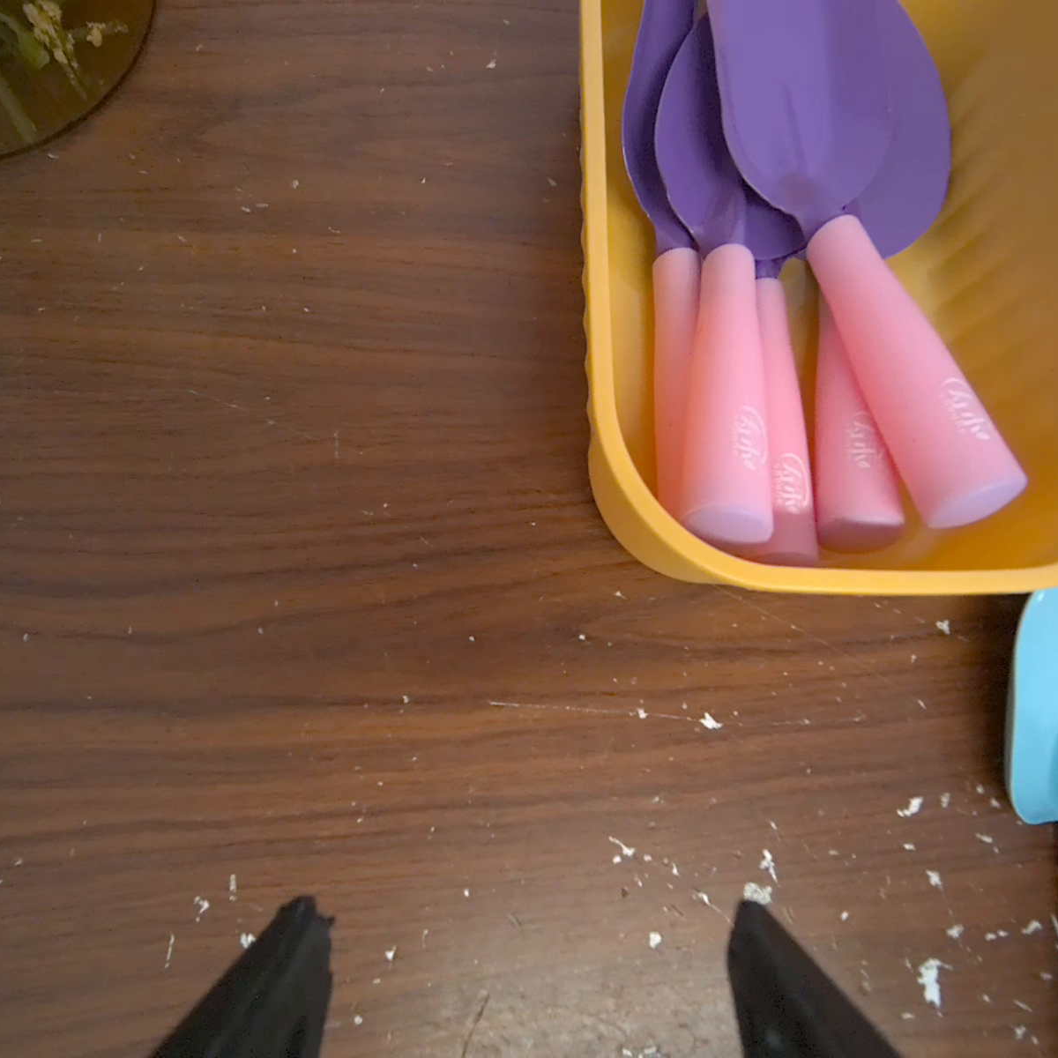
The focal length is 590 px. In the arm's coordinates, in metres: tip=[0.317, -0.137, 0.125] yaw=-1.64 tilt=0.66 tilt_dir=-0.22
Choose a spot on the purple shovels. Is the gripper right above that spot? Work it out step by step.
Purple shovels: at (824, 111)
Spot straight below the gripper: (481, 773)
Offset right in the picture ~ 0.118 m
Offset up in the picture ~ 0.215 m
Picture right, in the arm's axes = (cos(yaw), sin(yaw)) = (cos(-1.64), sin(-1.64)) = (-0.069, -0.998)
Picture up, in the arm's axes = (-sin(yaw), cos(yaw)) = (0.998, -0.069)
Move = offset right * picture right + offset up * picture up = 0.118 * (-0.069, -0.998) + 0.215 * (0.998, -0.069) = (0.206, -0.133) m
New position = tip + move = (0.317, -0.137) + (0.206, -0.133) = (0.523, -0.270) m
Length of the move = sqrt(0.206**2 + (-0.133)**2) = 0.245 m
Lined up (within 0.02 m)? 0.245 >= 0.02, so no
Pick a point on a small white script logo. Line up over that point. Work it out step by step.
Small white script logo: at (748, 439)
Spot straight below the gripper: (481, 773)
Offset right in the picture ~ 0.074 m
Offset up in the picture ~ 0.093 m
Picture right, in the arm's axes = (cos(yaw), sin(yaw)) = (cos(-1.64), sin(-1.64)) = (-0.069, -0.998)
Picture up, in the arm's axes = (-sin(yaw), cos(yaw)) = (0.998, -0.069)
Move = offset right * picture right + offset up * picture up = 0.074 * (-0.069, -0.998) + 0.093 * (0.998, -0.069) = (0.088, -0.080) m
New position = tip + move = (0.317, -0.137) + (0.088, -0.080) = (0.405, -0.217) m
Length of the move = sqrt(0.088**2 + (-0.080)**2) = 0.119 m
Lined up before moving (within 0.02 m)? 0.119 >= 0.02, so no
